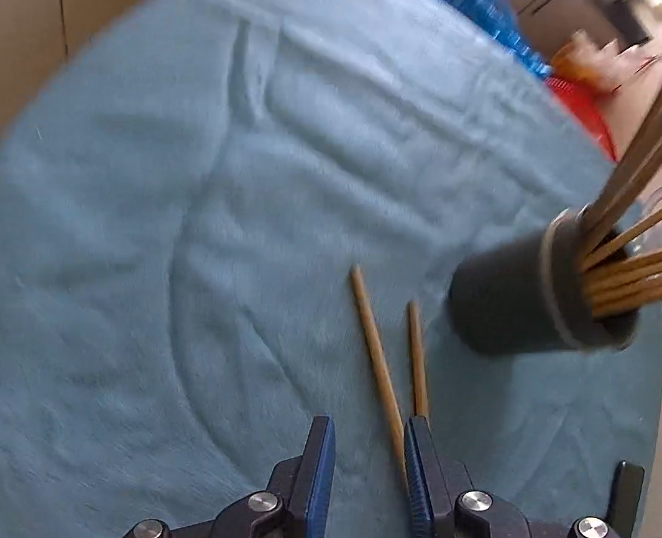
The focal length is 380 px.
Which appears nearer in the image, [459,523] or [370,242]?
[459,523]

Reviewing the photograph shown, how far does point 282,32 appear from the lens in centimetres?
25.8

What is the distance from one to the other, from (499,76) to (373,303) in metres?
0.32

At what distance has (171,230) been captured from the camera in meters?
0.19

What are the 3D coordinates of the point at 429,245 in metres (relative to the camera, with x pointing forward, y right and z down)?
(0.247, 0.065, -0.017)

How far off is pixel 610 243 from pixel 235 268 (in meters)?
0.21

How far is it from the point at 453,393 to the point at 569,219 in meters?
0.13

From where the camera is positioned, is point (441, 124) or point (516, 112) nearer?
point (441, 124)

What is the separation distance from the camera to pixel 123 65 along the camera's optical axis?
0.20 meters

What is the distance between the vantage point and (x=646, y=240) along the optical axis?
39.3cm

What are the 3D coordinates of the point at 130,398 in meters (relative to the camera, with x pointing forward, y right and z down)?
(0.156, -0.096, 0.057)

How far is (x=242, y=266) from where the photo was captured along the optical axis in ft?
0.64

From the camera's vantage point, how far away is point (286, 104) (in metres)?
0.24

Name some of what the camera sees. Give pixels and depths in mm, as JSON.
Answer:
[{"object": "blue cloth", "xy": [125, 226], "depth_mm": 178}, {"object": "dark cylindrical holder", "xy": [535, 300], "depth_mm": 175}]

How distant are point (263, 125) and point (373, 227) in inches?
3.73

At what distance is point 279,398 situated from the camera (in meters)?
0.18

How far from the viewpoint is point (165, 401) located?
16.2 centimetres
